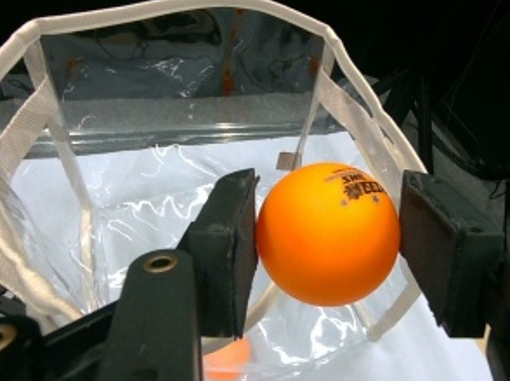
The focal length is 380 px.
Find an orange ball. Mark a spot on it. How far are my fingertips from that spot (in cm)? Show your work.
Where the fingertips would meet: pixel (327, 199), depth ≈ 11.2 cm
Orange ball: pixel (326, 227), depth ≈ 7.7 cm
Forward = object depth - fingertip depth = 7.7 - 11.2 = -3.5 cm
Right of the fingertips ≈ -0.3 cm
Down from the fingertips ≈ 0.4 cm
Total distance = √(forward² + right² + down²) = √((-3.5)² + (-0.3)² + 0.4²) = 3.5 cm
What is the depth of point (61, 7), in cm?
106.2
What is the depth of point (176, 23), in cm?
29.9
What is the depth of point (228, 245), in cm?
6.9
